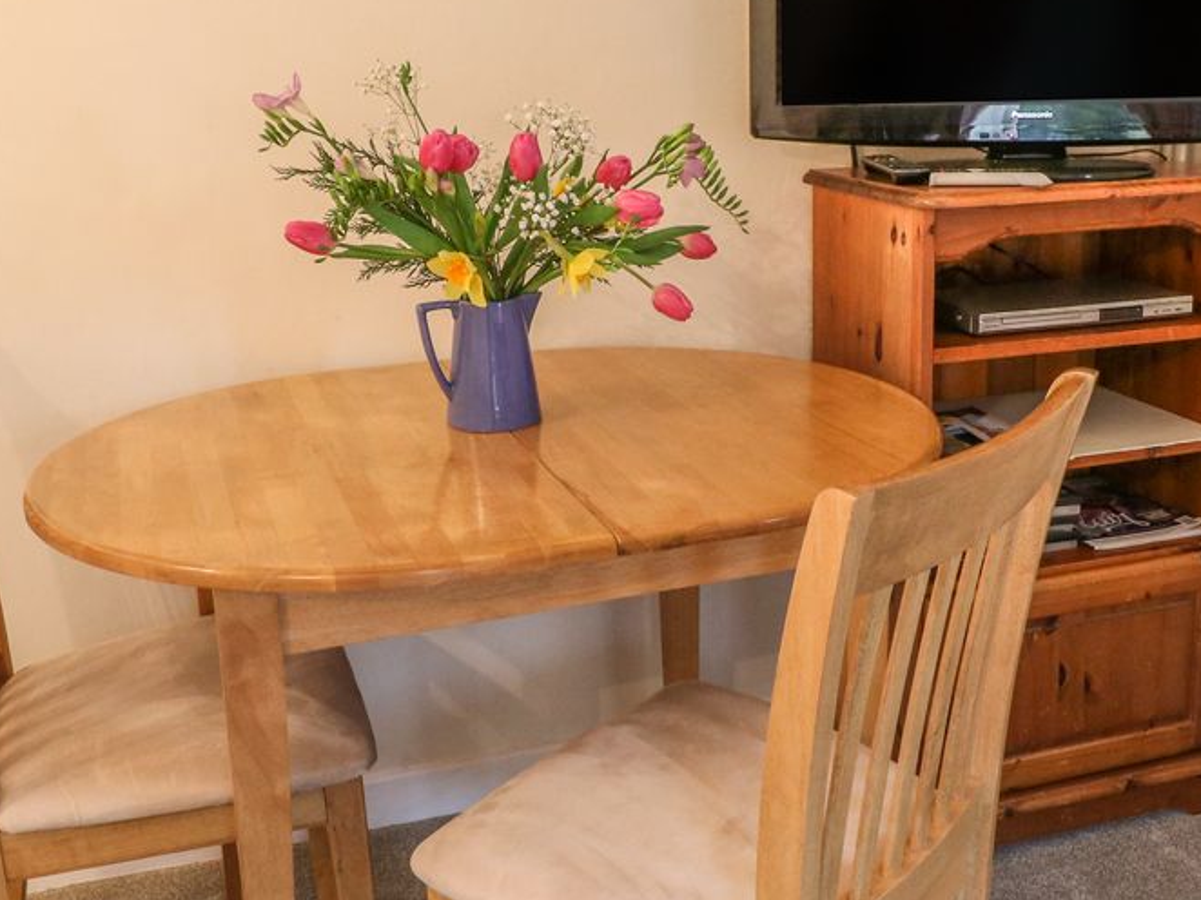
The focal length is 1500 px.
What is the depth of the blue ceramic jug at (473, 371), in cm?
181.7
